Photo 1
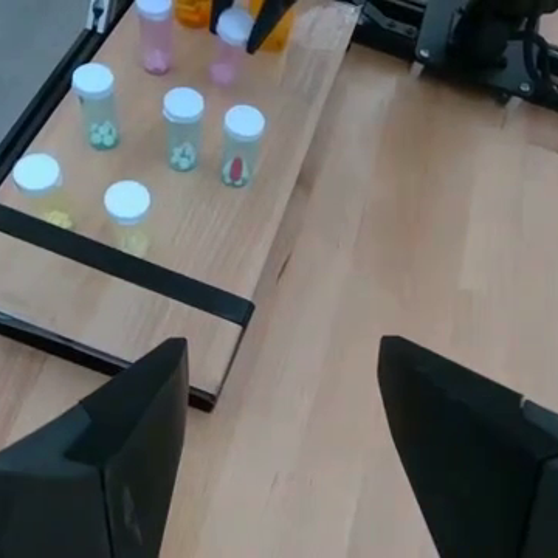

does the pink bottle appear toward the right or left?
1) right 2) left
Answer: 2) left
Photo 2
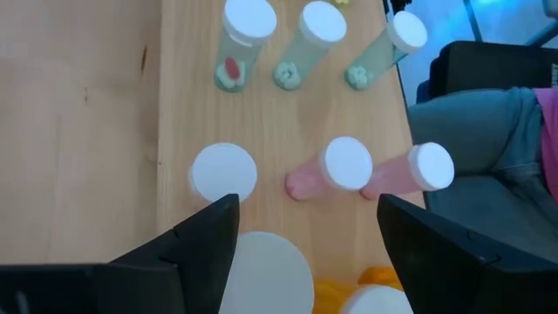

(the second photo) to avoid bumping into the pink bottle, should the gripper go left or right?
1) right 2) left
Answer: 2) left
